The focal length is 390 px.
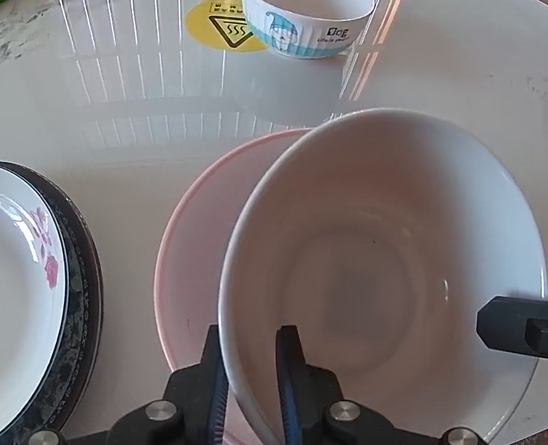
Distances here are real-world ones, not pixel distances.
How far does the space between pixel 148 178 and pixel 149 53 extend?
0.13 metres

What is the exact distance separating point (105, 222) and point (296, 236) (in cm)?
14.3

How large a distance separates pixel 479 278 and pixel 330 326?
0.210ft

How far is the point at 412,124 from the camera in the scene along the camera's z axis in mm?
122

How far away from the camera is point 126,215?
23.1 centimetres

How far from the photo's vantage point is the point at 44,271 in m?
0.18

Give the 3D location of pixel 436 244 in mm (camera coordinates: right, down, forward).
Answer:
(67, 9, 149)

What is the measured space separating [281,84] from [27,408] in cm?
28.6

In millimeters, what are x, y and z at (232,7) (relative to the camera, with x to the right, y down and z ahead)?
(-39, -219, 348)

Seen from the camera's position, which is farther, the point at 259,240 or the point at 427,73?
the point at 427,73

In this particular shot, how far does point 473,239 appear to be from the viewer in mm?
138

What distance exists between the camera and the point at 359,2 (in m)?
0.30

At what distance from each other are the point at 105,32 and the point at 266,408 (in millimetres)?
354

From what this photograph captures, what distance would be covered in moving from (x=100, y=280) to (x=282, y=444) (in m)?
0.14

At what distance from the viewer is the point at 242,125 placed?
27.7 centimetres

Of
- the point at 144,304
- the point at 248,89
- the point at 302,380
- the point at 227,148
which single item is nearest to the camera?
the point at 302,380

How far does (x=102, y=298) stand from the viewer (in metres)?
0.19

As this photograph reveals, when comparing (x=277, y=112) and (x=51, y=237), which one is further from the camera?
(x=277, y=112)

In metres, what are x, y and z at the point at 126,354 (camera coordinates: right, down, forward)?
(-0.082, 0.074, 0.194)

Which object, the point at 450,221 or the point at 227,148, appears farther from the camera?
the point at 227,148

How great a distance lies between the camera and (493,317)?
0.12 m

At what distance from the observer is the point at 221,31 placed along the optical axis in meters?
0.33

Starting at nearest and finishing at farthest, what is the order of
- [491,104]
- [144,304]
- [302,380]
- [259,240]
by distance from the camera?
[302,380] → [259,240] → [144,304] → [491,104]
